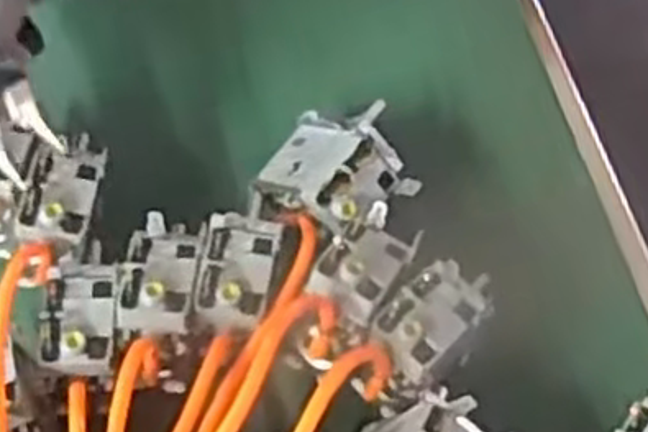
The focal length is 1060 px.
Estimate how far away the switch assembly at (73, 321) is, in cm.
34.0
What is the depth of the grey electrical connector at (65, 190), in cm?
35.6
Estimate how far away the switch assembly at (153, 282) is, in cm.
34.3
